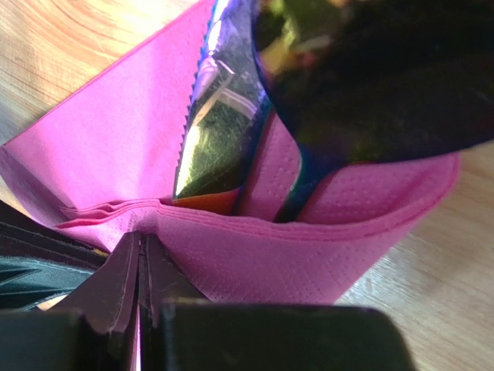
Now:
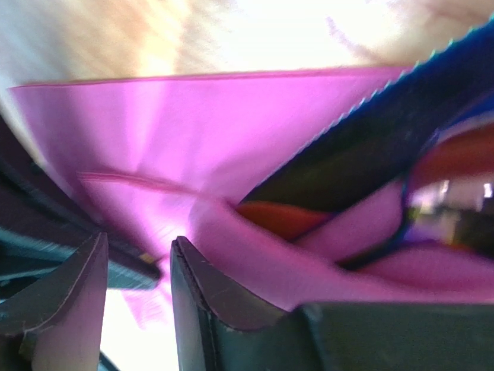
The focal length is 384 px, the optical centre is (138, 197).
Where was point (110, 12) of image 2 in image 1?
[34, 25]
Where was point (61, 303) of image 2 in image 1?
on the gripper
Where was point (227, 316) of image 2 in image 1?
on the gripper
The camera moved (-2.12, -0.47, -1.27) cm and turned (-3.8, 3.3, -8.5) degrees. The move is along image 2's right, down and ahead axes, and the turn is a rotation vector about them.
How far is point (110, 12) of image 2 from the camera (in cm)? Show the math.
Match in image 1: (34, 25)
Lens distortion: small
Without the rotation = (34, 25) rotated by (3.8, -3.3, 8.5) degrees = (36, -26)
Parallax in x = 36 - 110 = -74 px
Pixels from centre = 36 - 138 = -102 px
Depth = (focal length * move right - pixels from centre * move ahead) / parallax = (384 * (-2.12) - (-102) * (-1.27)) / (-74) = (-814.08 - 129.54) / (-74) = -943.62 / (-74) = 12.8 cm
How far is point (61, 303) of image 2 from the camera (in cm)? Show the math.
Match in image 1: it moves with the camera, so can't triangulate
Depth by eye ~ 8.1 cm
